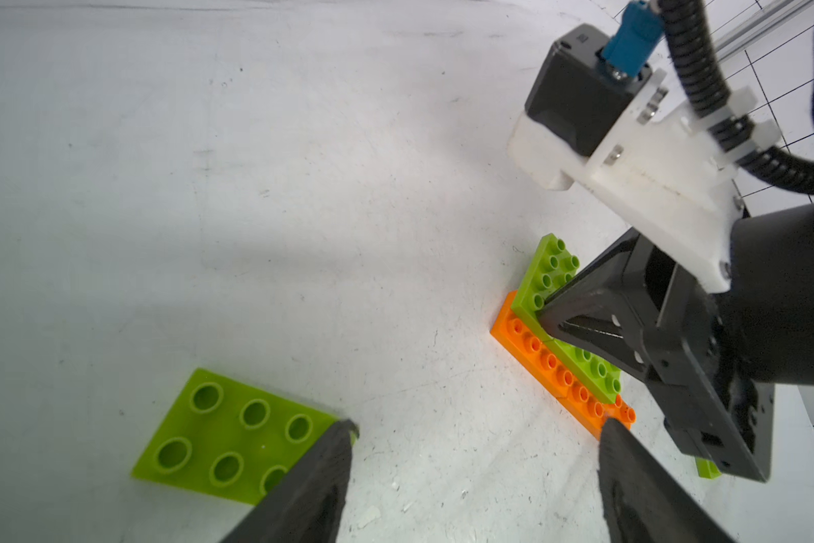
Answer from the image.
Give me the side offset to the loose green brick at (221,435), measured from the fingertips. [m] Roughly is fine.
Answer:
0.08 m left
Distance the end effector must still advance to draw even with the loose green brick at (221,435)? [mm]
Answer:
12 mm
